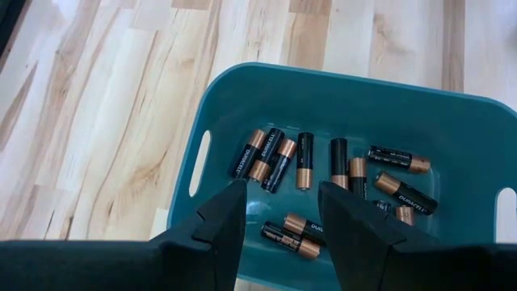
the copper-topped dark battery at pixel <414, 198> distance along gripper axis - 8.8 cm
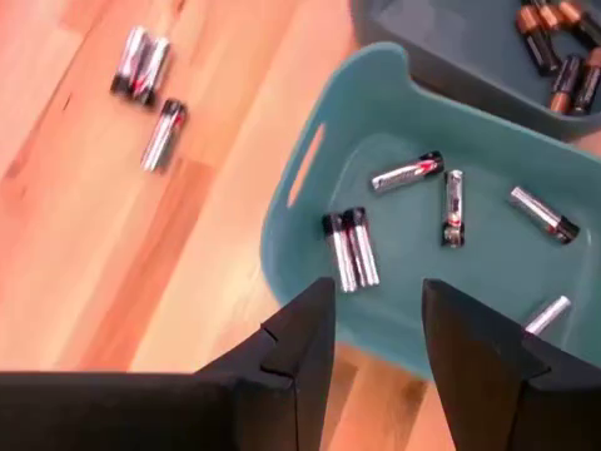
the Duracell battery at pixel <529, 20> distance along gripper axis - 21.9 cm
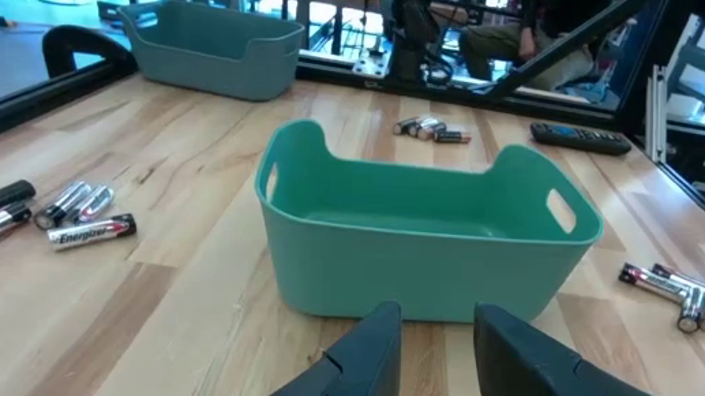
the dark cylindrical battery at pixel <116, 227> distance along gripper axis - 18.4 cm
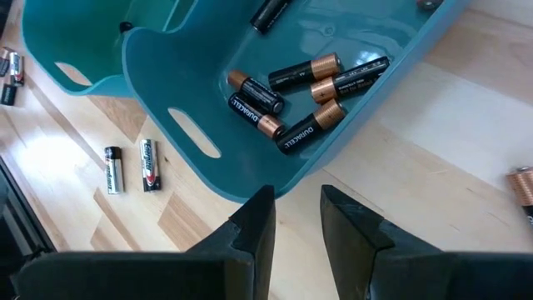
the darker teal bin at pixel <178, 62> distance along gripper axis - 11.0 cm
